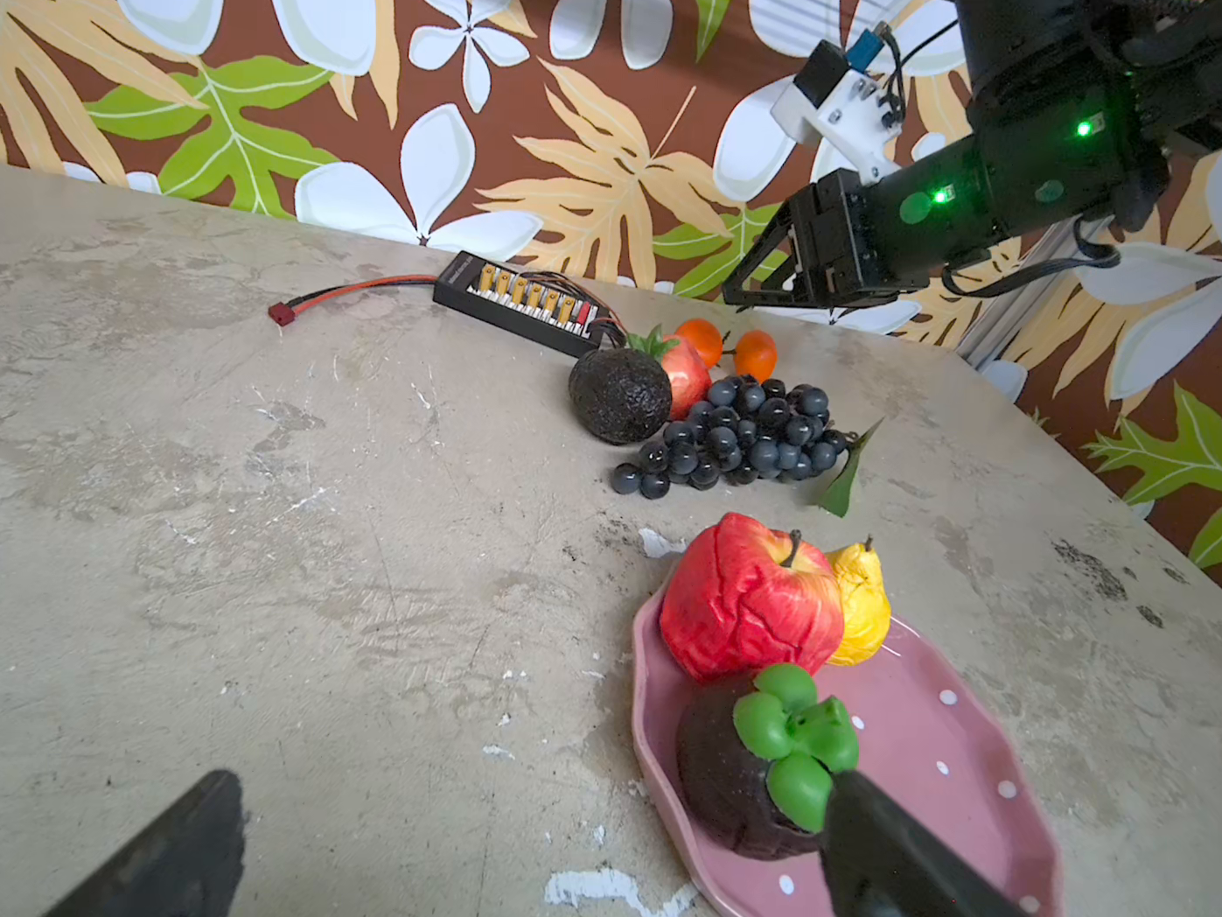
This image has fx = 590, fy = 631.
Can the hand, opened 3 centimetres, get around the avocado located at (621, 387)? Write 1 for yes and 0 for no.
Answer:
0
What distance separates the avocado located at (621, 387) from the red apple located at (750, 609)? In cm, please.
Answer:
16.7 centimetres.
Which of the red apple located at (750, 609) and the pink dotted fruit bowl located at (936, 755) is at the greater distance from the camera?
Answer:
The pink dotted fruit bowl.
